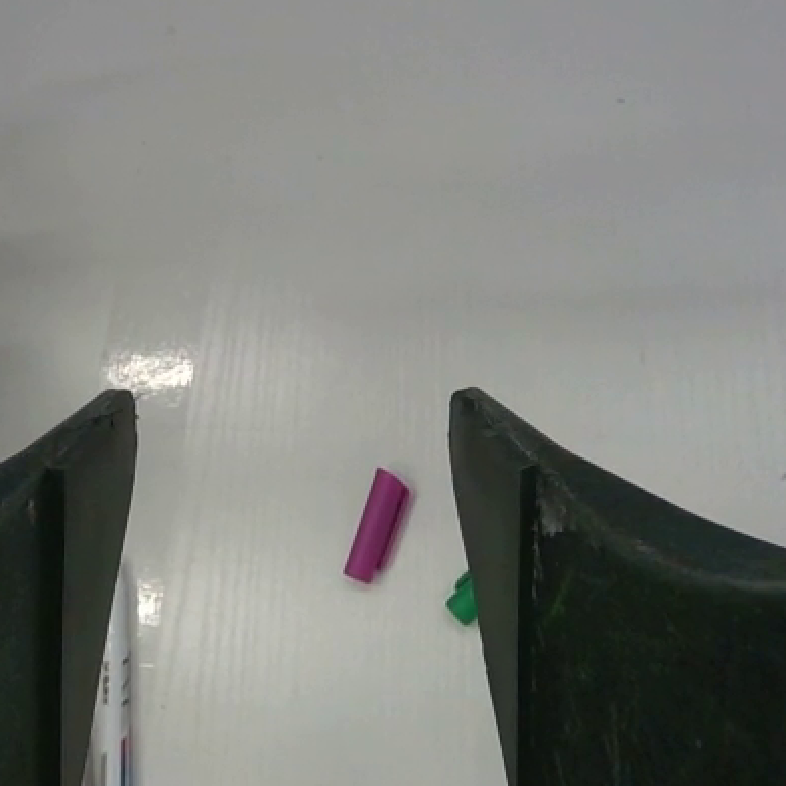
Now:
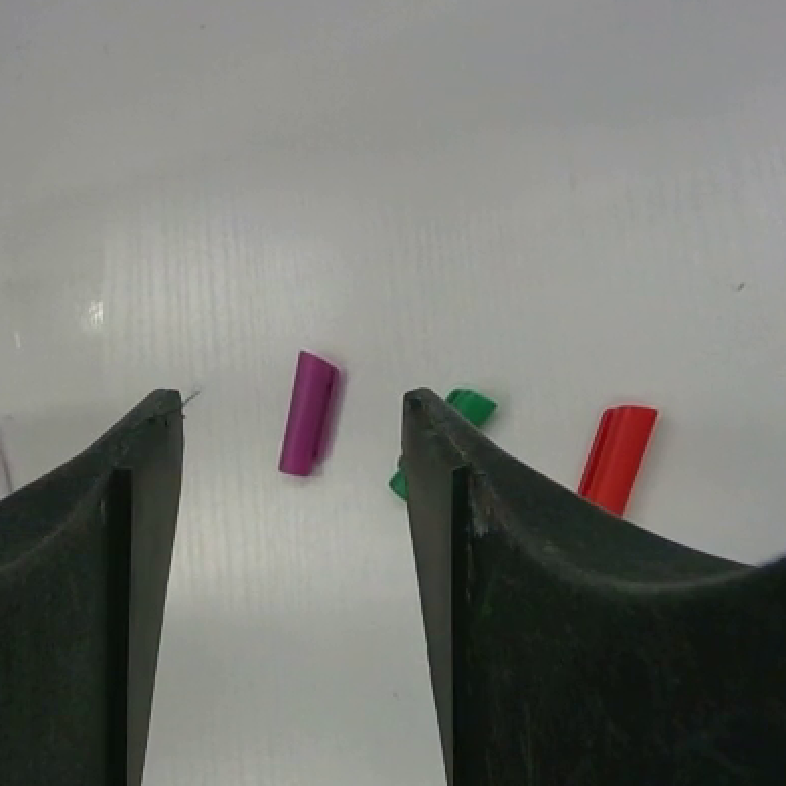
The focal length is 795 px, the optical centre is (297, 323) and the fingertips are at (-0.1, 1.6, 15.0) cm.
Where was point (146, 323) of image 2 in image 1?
[230, 416]
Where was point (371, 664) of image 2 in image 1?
[411, 771]
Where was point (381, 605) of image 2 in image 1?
[432, 717]
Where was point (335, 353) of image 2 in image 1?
[409, 475]
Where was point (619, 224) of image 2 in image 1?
[681, 402]
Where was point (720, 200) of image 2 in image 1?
[772, 395]
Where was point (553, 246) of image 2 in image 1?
[620, 413]
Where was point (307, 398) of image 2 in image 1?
[378, 511]
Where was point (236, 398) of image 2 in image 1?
[308, 500]
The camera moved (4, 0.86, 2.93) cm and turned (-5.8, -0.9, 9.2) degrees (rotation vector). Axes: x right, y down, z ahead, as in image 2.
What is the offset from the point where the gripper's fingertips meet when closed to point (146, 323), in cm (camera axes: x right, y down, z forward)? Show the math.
Match in image 1: (230, 416)
Lens distortion: small
Corrected for the turn = (230, 416) rotated by (5.8, 0.9, -9.2) degrees = (252, 344)
Parallax in x = 252 - 146 = 106 px
Pixels from centre = 252 - 297 = -45 px
Depth = (focal length · move right - pixels from centre · move ahead) / parallax = (795 · 4 - (-45) · 2.93) / 106 = (3180 - (-131.85)) / 106 = 3311.85 / 106 = 31.2 cm
Right of the camera = (x - centre x) · depth / focal length = (146 - 297) · 31.2 / 795 = -5.9 cm
Down from the camera = (y - centre y) · depth / focal length = (323 - 323) · 31.2 / 795 = 0.0 cm
From the fingertips = (right, down, depth) - fingertips = (-5.9, 0.0, 31.2) - (-0.1, 1.6, 15.0) = (-5.8, -1.6, 16.2) cm
Between the fingers? no
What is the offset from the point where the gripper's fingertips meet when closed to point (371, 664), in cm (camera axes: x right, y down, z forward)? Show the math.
Match in image 1: (411, 771)
Lens distortion: small
Corrected for the turn = (411, 771) rotated by (5.8, 0.9, -9.2) degrees = (479, 648)
Parallax in x = 479 - 371 = 108 px
Pixels from centre = 479 - 297 = 182 px
Depth = (focal length · move right - pixels from centre · move ahead) / parallax = (795 · 4 - 182 · 2.93) / 108 = (3180 - 533.26) / 108 = 2646.74 / 108 = 24.5 cm
Right of the camera = (x - centre x) · depth / focal length = (371 - 297) · 24.5 / 795 = 2.3 cm
Down from the camera = (y - centre y) · depth / focal length = (664 - 323) · 24.5 / 795 = 10.5 cm
From the fingertips = (right, down, depth) - fingertips = (2.3, 10.5, 24.5) - (-0.1, 1.6, 15.0) = (2.4, 8.9, 9.5) cm
Between the fingers? no
